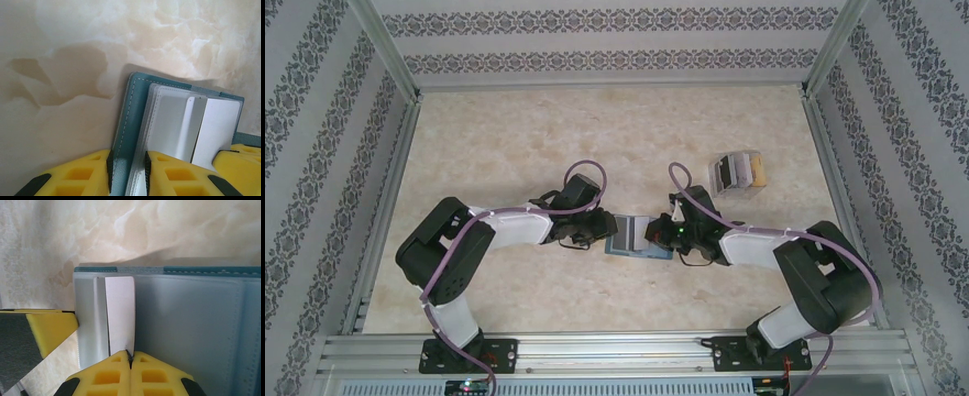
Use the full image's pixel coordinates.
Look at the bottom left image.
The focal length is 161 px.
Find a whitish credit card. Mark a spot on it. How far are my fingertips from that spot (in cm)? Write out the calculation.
Where the fingertips would meet: at (131, 360), depth: about 9.3 cm
Whitish credit card: at (120, 310), depth: about 8.7 cm
Ahead = object depth - fingertip depth = 8.7 - 9.3 = -0.6 cm
Right of the fingertips: about -0.6 cm
Down from the fingertips: about -2.9 cm
Distance = sqrt(ahead^2 + right^2 + down^2) = sqrt((-0.6)^2 + (-0.6)^2 + (-2.9)^2) = 3.0 cm
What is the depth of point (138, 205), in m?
0.100
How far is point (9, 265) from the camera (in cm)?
37.9
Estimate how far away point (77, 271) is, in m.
0.156
